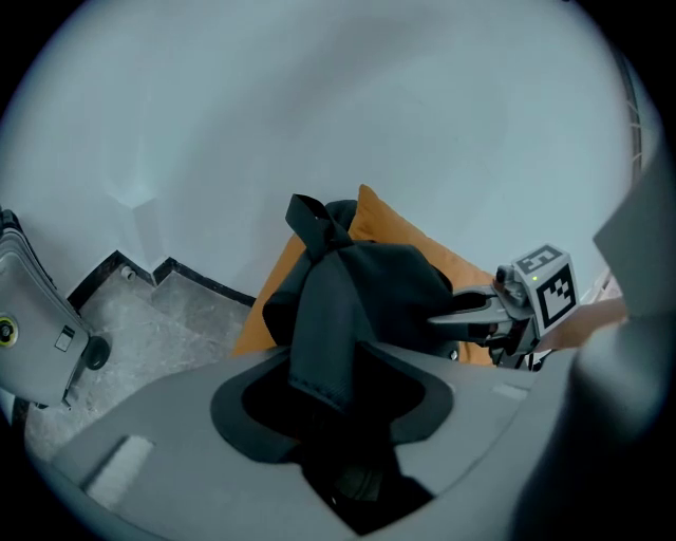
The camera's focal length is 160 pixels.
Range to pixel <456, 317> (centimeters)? 14.7 centimeters
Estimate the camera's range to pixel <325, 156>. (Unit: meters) 0.328 meters
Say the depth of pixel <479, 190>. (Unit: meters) 0.343 meters
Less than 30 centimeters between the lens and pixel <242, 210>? No
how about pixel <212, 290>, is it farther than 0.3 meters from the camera Yes
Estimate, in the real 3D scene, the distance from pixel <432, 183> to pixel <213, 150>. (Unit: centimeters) 58.1 centimeters
